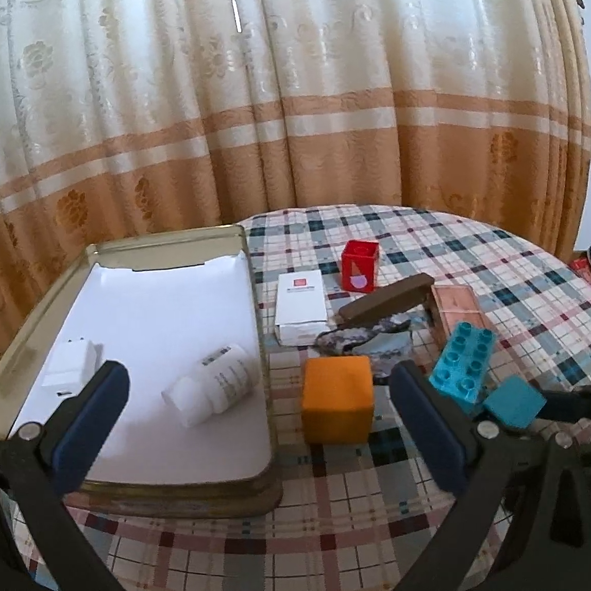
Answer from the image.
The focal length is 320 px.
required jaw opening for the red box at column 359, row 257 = 1.3 inches.
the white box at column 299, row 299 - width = 1.6 inches.
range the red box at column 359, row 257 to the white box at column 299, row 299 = 2.7 inches.
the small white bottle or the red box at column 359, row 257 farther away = The red box.
